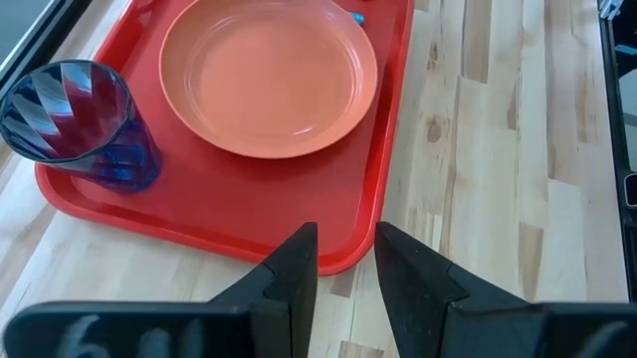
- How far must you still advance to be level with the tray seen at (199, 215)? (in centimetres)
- 20.9 centimetres
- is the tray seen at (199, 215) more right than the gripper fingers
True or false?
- False
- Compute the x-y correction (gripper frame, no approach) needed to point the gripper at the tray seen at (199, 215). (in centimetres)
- Left: 13.9 centimetres, down: 9.3 centimetres
